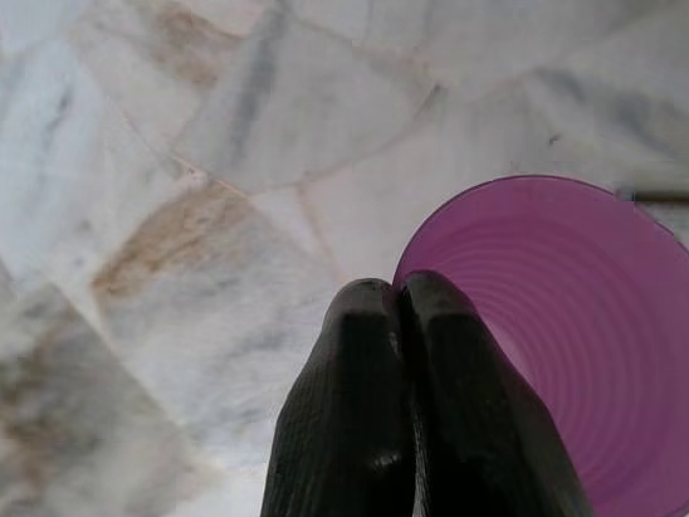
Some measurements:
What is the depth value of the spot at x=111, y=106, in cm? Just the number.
88.5
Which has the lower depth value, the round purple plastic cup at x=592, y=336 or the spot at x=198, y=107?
round purple plastic cup at x=592, y=336
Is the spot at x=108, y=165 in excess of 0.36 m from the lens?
Yes.
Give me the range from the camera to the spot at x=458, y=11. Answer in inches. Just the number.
32.6
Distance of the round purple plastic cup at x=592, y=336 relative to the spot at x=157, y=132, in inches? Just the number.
33.4
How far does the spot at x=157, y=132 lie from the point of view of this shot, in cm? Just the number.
85.8
